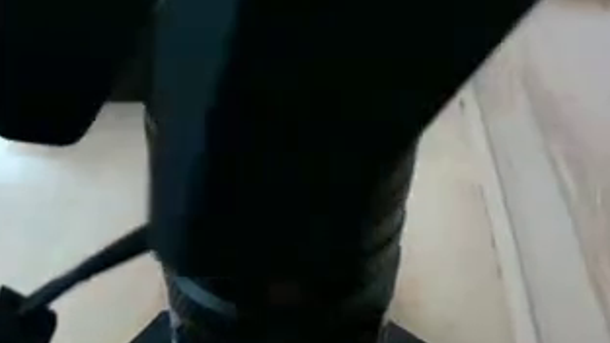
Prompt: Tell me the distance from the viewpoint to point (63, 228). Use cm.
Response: Close to 18.0 cm.

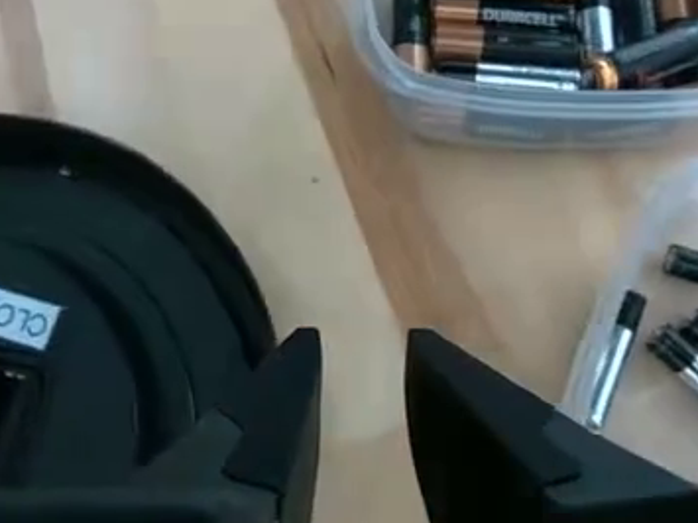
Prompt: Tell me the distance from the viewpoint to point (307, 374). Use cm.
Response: Close to 8.6 cm.

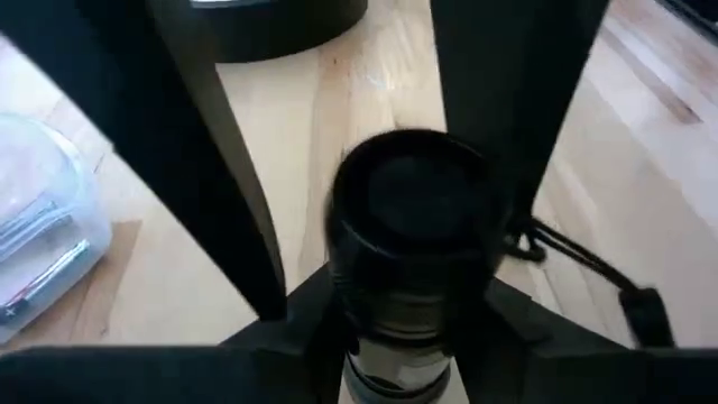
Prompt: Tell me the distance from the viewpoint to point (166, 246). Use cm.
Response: Close to 17.4 cm.

